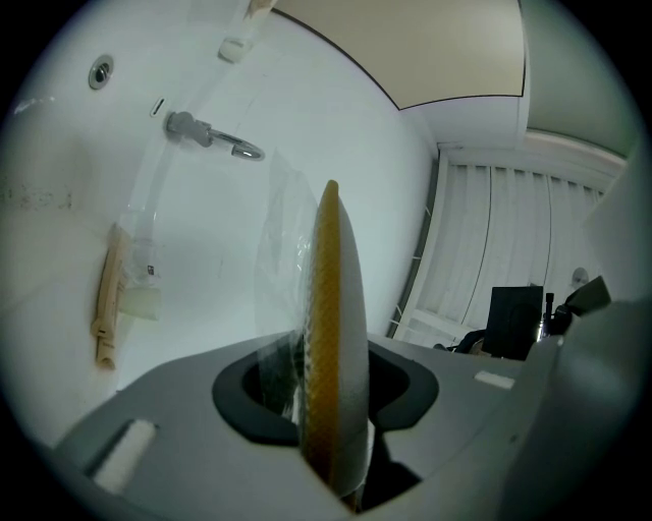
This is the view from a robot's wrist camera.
depth of the surface at column 465, row 219
Say it as you would aloud. One hundred thirty-eight centimetres
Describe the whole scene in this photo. A wide-angle view shows a smooth white surface with a metal spout and a round metal fitting on it. In front, a grey and black gripper holds a flat object that is yellow on one side and pale on the other, with clear plastic beside it. A pale wooden-looking piece lies to the left, and dark equipment stands in front of white panelling on the right.
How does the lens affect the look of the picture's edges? The fisheye lens bends the straight lines and leaves the corners black.
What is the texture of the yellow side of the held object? It has a fine, bumpy pattern of small repeated marks.
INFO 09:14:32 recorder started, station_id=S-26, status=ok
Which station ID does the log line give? The station ID is S-26.
How far does the camera sit from the shiny metal fitting near column 209, row 135? Say it as you would aloud. Twenty-three centimetres
distance from camera to the surface at column 416, row 339? Say it as you would aloud. One hundred fifty-one centimetres
Guess how far the point near column 336, row 123 is from the lens. Say it as you would aloud. Fifty-four centimetres
